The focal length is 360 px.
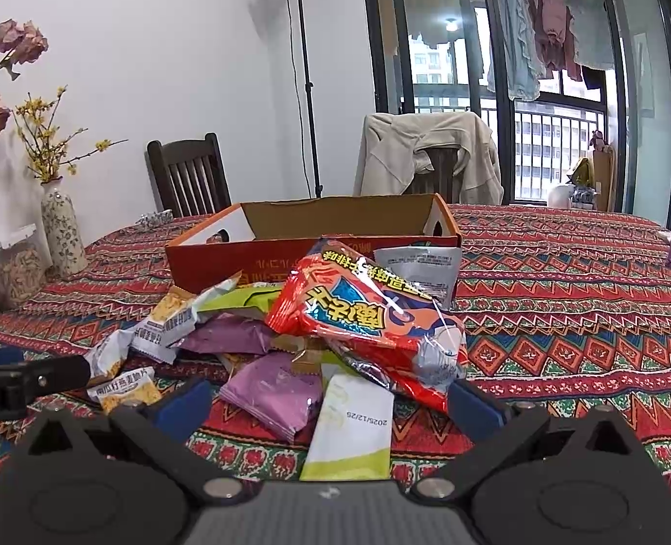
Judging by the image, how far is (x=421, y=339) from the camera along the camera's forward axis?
0.229 meters

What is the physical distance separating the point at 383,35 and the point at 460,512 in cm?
230.5

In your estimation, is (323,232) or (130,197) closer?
(323,232)

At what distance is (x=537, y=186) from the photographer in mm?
3385

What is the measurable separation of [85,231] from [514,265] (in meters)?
0.912

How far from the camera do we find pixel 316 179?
1.920 meters

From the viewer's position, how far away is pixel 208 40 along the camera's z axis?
1223 millimetres

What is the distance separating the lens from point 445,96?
1.967m

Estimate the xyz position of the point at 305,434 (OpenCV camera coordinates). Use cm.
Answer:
(-1.9, 10.2, 21.1)

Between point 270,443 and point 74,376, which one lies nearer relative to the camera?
point 74,376

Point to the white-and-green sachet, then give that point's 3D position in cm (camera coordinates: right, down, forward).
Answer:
(354, 427), at (1.1, 8.6, 18.9)

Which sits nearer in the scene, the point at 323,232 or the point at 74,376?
the point at 74,376

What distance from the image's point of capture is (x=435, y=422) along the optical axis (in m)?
0.212

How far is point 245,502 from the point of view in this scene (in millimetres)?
49

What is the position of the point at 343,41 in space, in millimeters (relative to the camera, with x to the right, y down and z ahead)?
(50, -1314, 1746)

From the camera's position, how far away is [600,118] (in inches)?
116.49

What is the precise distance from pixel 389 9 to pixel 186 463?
2359 millimetres

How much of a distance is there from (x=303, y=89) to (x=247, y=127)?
37.6 centimetres
